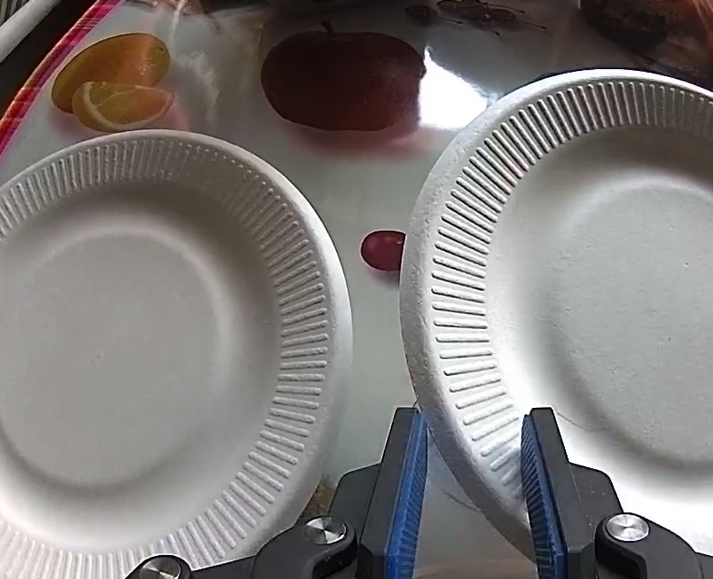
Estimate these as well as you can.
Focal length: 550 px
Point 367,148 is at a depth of 0.227 metres.
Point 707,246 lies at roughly 0.152 metres from the camera.
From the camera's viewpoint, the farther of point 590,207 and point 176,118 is point 176,118.
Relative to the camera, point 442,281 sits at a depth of 0.136 metres.
